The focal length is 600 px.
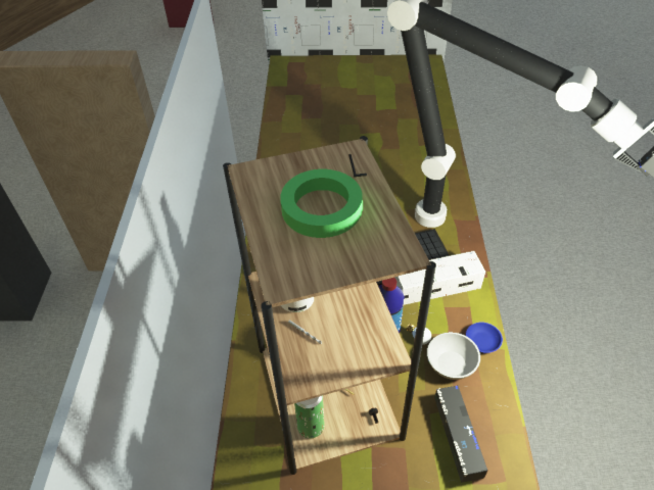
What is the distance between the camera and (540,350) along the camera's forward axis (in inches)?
89.82

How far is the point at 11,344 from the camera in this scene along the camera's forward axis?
7.740 feet

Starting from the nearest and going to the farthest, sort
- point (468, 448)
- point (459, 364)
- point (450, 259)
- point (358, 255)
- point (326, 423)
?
1. point (358, 255)
2. point (468, 448)
3. point (326, 423)
4. point (459, 364)
5. point (450, 259)

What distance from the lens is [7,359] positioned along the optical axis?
231.3cm

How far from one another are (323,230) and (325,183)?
0.310ft

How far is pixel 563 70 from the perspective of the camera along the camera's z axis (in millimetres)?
1129

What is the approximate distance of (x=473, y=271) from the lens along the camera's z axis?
1.360 m

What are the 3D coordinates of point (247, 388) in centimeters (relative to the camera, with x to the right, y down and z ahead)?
(-16.4, 29.8, 124.5)

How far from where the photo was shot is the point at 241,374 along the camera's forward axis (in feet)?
4.160

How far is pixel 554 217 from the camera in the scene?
2754mm

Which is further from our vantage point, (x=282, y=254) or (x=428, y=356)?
(x=428, y=356)

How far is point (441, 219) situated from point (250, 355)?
1.962 ft

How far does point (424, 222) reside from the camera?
1.529m

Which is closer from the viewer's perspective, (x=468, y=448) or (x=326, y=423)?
(x=468, y=448)

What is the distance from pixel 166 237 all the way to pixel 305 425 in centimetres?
62.0

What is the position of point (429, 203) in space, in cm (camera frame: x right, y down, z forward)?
(25.9, -10.4, 150.0)

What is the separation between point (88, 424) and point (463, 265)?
0.838 m
